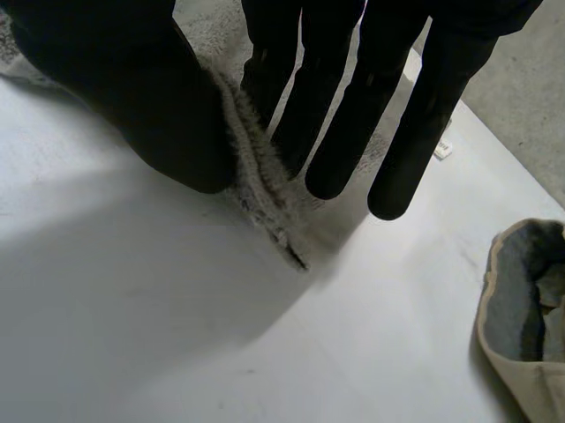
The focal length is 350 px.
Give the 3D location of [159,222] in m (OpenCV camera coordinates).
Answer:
(-0.045, 0.005, 0.130)

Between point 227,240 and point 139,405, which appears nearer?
point 139,405

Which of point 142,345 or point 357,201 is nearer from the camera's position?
point 142,345

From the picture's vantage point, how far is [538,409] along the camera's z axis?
0.490 feet

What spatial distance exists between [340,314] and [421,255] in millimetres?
90

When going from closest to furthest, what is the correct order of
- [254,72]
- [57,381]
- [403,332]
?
[57,381], [254,72], [403,332]

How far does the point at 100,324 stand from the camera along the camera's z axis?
100 millimetres

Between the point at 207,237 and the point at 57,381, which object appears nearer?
the point at 57,381

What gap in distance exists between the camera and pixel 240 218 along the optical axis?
0.497 feet

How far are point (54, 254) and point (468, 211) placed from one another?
11.78 inches

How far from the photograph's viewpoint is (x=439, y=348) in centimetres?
17.5

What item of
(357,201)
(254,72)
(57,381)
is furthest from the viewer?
(357,201)

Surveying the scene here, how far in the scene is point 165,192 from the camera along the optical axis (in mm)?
138

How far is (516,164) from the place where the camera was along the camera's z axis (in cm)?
51.7

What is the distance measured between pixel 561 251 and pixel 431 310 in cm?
16.0

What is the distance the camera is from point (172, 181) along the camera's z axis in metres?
0.14

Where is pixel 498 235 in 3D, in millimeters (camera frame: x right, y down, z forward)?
(191, 24, 301)

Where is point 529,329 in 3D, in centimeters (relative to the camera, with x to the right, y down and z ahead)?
(16.1, 7.8, 22.2)

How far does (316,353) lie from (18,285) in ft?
0.33

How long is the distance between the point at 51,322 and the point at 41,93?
90 millimetres

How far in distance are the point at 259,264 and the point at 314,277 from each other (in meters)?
0.03

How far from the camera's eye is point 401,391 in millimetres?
147

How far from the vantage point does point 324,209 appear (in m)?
0.19
